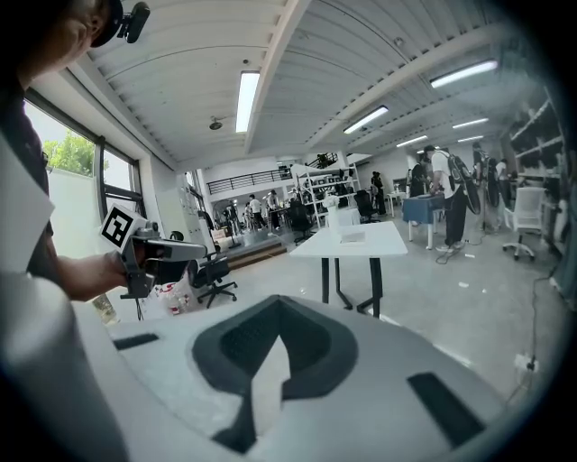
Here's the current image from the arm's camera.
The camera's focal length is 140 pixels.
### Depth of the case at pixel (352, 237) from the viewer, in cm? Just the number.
82.5

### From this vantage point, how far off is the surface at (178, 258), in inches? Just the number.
7.3

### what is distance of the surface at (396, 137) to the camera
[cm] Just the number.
343.5

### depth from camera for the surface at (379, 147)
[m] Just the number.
4.204

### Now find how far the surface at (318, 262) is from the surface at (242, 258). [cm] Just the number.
181.6

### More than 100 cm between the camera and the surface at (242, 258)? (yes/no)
yes

